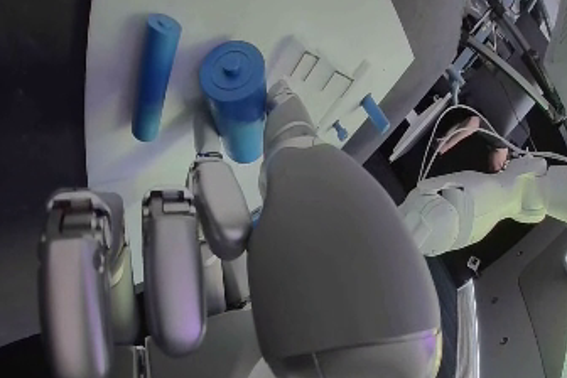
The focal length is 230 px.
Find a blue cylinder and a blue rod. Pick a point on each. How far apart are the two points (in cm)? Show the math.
Blue cylinder: at (237, 97), depth ≈ 10.0 cm
Blue rod: at (154, 75), depth ≈ 8.3 cm
Offset in the image plane ≈ 3.3 cm
Depth offset = 10.0 − 8.3 = 1.7 cm
Total distance = √(offset in the image plane² + depth offset²) = √(3.3² + 1.7²) = 3.7 cm
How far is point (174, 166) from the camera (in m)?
0.16
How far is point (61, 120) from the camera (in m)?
0.08
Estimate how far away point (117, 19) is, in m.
0.07
